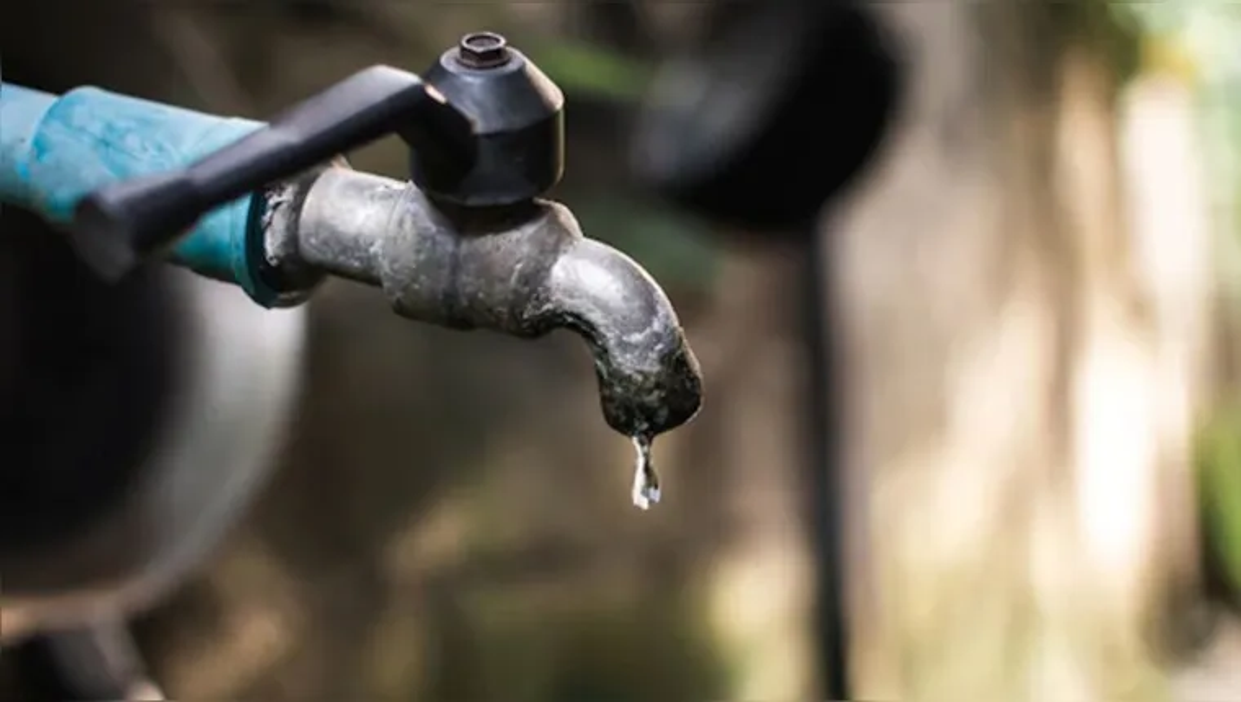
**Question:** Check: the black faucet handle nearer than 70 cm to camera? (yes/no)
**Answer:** Yes

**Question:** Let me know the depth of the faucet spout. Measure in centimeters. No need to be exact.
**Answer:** 46 cm

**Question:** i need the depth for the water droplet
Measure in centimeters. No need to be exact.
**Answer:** 48 cm

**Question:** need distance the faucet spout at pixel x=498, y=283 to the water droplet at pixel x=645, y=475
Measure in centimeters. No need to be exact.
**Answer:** 5 cm

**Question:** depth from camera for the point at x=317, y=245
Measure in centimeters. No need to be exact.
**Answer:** 47 cm

